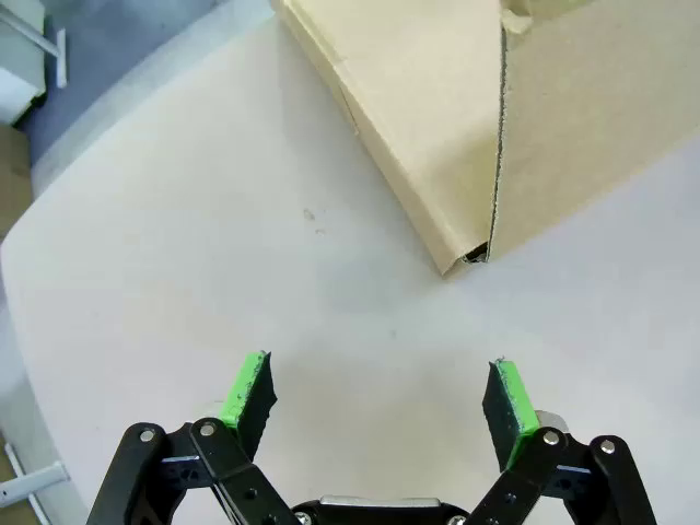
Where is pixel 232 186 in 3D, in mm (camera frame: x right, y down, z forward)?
(-83, -58, 267)

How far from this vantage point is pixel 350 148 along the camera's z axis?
255mm

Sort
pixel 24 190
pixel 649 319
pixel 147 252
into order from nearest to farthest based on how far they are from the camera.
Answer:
pixel 649 319
pixel 147 252
pixel 24 190

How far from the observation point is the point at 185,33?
1332mm

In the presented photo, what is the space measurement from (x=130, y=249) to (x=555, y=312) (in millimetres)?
307

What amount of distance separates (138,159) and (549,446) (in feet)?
1.082

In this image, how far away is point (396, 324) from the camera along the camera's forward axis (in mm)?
240

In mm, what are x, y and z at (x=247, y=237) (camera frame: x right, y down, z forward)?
(-69, -21, 261)

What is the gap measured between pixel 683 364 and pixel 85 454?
48.7cm

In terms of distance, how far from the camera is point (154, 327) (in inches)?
10.52

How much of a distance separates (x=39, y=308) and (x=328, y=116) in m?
0.316

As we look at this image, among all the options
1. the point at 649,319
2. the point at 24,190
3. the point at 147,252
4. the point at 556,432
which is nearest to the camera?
the point at 556,432

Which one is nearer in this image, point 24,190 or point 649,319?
point 649,319

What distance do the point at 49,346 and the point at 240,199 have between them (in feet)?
0.771

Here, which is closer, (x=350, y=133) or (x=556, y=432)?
(x=556, y=432)

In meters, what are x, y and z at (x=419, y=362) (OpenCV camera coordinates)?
(0.042, 0.057, 0.235)

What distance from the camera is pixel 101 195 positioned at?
28.9 cm

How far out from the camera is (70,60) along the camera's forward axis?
56.92 inches

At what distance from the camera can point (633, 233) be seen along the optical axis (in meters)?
0.219

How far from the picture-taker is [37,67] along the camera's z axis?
1.288m

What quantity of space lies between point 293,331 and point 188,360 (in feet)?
0.271

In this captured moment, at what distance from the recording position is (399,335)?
0.784 ft

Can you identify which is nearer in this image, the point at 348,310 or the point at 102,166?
the point at 348,310
